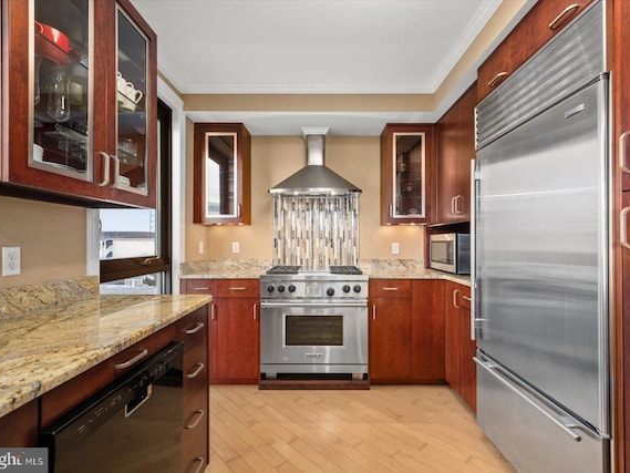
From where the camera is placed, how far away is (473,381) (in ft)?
7.42

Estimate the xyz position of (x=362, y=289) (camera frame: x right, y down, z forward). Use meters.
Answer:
(0.40, 0.44, 2.86)

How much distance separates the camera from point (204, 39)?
2298 millimetres

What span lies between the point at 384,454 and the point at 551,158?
68.7 inches

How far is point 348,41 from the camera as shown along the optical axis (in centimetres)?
228

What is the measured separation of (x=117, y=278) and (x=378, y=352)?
201 cm

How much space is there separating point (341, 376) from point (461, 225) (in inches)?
68.4

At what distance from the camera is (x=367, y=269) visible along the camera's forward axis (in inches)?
138

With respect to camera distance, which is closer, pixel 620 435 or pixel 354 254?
pixel 620 435

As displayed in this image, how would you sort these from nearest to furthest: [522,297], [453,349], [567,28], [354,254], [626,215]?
[626,215], [567,28], [522,297], [453,349], [354,254]

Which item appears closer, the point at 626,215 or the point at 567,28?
the point at 626,215

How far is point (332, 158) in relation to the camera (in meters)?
3.58

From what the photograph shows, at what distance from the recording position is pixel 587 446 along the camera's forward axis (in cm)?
122

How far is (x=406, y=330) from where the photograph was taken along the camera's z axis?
9.33 ft

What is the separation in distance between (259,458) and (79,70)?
2030 millimetres

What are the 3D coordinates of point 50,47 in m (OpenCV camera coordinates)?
(-0.87, -0.63, 1.17)

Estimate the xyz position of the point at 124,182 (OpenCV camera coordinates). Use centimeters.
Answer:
(-84, -24, 155)

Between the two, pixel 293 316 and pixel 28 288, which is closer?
pixel 28 288

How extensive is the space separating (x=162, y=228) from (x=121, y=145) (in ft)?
4.73

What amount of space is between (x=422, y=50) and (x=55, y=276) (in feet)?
8.40

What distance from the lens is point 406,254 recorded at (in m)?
3.53

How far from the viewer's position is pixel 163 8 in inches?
78.7

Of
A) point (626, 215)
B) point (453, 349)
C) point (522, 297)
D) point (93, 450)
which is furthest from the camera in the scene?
point (453, 349)
